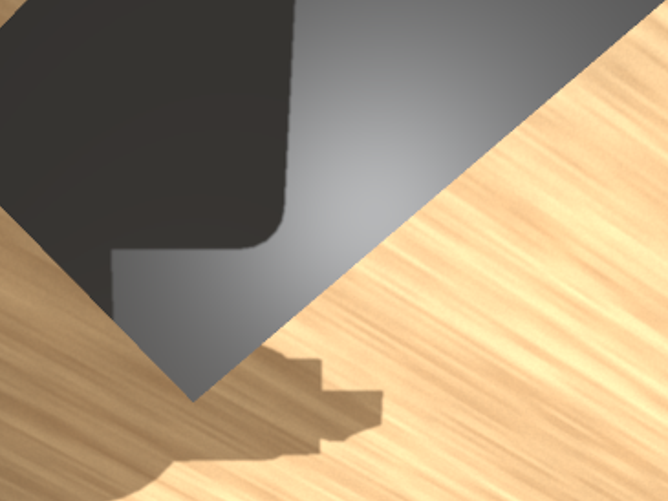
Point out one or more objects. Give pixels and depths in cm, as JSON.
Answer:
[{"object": "block", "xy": [301, 74], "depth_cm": 8.8}]

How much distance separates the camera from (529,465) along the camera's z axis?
0.497 ft

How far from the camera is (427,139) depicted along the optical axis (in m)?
0.091

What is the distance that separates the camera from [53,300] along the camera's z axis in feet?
0.437

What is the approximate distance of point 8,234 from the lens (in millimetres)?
130

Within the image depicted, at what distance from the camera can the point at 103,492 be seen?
0.461 feet
